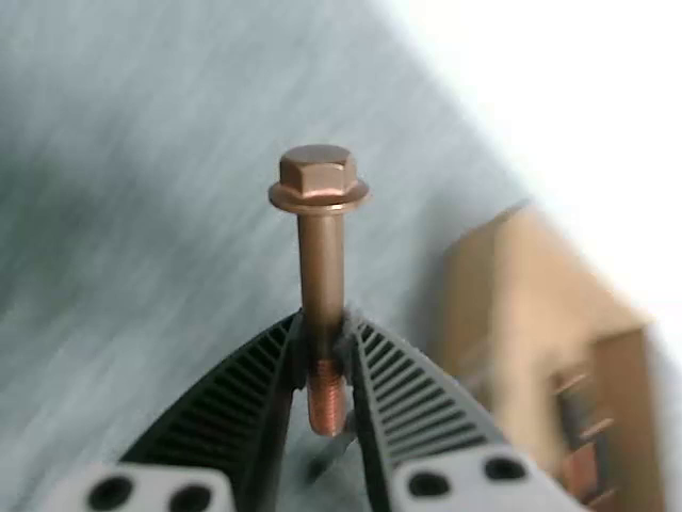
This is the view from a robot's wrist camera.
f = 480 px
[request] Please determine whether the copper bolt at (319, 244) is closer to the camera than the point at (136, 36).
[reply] yes
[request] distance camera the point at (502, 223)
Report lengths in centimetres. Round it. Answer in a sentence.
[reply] From the lens, the point at (502, 223) is about 30 centimetres away.
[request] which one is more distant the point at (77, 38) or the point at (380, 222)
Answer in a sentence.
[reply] Of the point at (77, 38) and the point at (380, 222), the one with the larger depth is the point at (380, 222).
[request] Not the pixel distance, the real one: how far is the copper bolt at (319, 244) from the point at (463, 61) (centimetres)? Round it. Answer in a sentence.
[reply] The distance of the copper bolt at (319, 244) from the point at (463, 61) is about 32 centimetres.
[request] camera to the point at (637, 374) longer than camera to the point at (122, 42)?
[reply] yes
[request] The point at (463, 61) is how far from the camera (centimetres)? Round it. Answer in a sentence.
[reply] The camera sees the point at (463, 61) at a depth of 37 centimetres.
